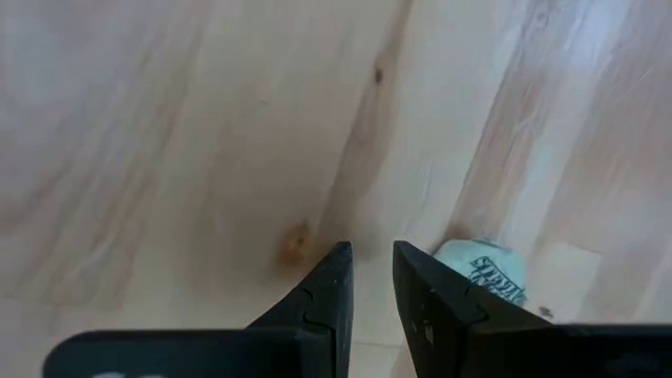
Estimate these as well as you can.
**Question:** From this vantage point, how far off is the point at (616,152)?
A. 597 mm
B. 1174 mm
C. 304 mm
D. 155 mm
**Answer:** D. 155 mm

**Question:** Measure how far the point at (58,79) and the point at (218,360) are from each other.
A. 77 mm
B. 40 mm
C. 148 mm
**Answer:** A. 77 mm

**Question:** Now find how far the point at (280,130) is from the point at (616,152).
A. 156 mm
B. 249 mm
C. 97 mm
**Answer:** A. 156 mm

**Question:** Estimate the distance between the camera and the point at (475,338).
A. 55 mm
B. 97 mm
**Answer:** A. 55 mm

